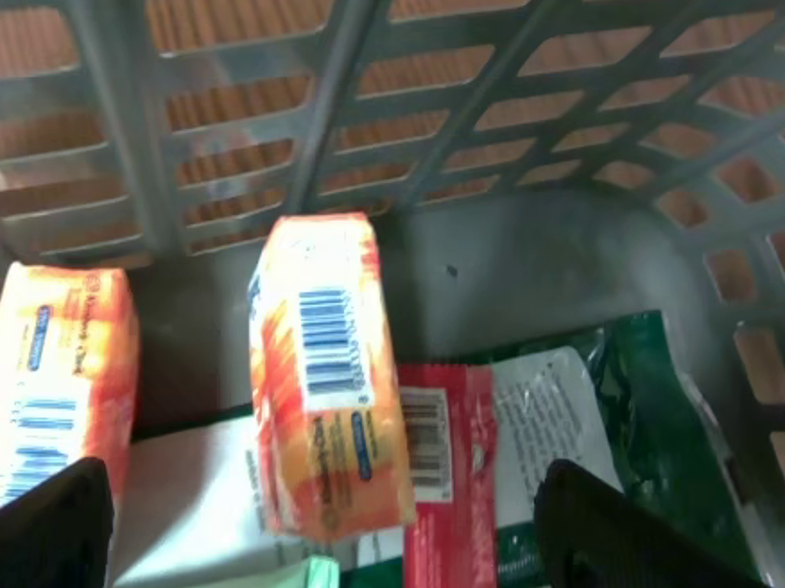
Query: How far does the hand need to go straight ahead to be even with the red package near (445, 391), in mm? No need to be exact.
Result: 76
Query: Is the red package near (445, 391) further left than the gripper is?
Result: no
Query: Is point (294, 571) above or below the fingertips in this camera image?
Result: below
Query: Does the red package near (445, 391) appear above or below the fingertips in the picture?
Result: above
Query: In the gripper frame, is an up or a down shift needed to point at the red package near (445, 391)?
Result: down
